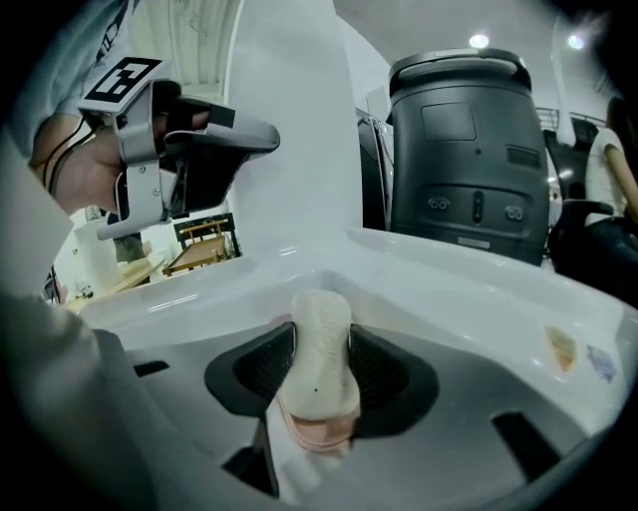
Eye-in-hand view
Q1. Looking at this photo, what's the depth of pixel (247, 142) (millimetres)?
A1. 112 mm

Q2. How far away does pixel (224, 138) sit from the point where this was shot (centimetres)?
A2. 9.5 cm

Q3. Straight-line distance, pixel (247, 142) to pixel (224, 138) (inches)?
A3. 0.9 in

